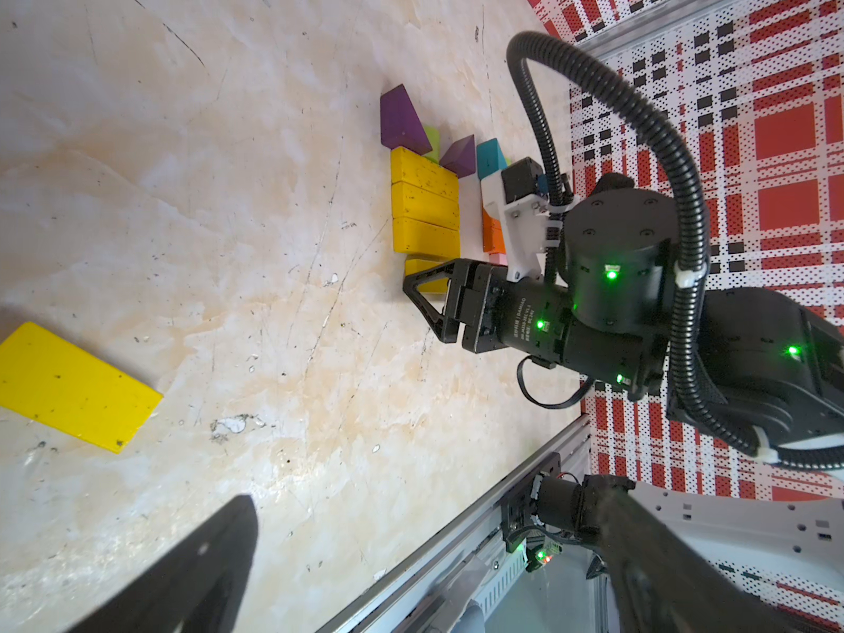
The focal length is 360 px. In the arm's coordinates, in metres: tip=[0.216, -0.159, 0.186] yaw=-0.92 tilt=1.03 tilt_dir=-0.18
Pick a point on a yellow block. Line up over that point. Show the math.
Yellow block: at (38, 376)
Where the gripper would land: (196, 439)
Gap right in the image ≈ -0.066 m
Gap up in the image ≈ 0.034 m
Image right, in the arm's axes = (cos(yaw), sin(yaw)) = (cos(-0.92), sin(-0.92)) = (0.606, -0.796)
Image up, in the arm's axes = (-sin(yaw), cos(yaw)) = (0.796, 0.606)
Move = gap right * image right + gap up * image up = -0.066 * (0.606, -0.796) + 0.034 * (0.796, 0.606) = (-0.013, 0.073) m
Target = tip + move = (0.216, -0.159) + (-0.013, 0.073) = (0.203, -0.086) m
Length of the move = sqrt((-0.013)^2 + 0.073^2) = 0.074 m
Lined up already (within 0.02 m)? 0.074 >= 0.02, so no
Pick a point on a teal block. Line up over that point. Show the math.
Teal block: at (488, 152)
Where the gripper would land: (196, 439)
Gap right in the image ≈ 0.283 m
Gap up in the image ≈ 0.283 m
Image right, in the arm's axes = (cos(yaw), sin(yaw)) = (cos(-0.92), sin(-0.92)) = (0.606, -0.796)
Image up, in the arm's axes = (-sin(yaw), cos(yaw)) = (0.796, 0.606)
Move = gap right * image right + gap up * image up = 0.283 * (0.606, -0.796) + 0.283 * (0.796, 0.606) = (0.397, -0.054) m
Target = tip + move = (0.216, -0.159) + (0.397, -0.054) = (0.613, -0.213) m
Length of the move = sqrt(0.397^2 + (-0.054)^2) = 0.401 m
Lined up already (within 0.02 m)? 0.401 >= 0.02, so no
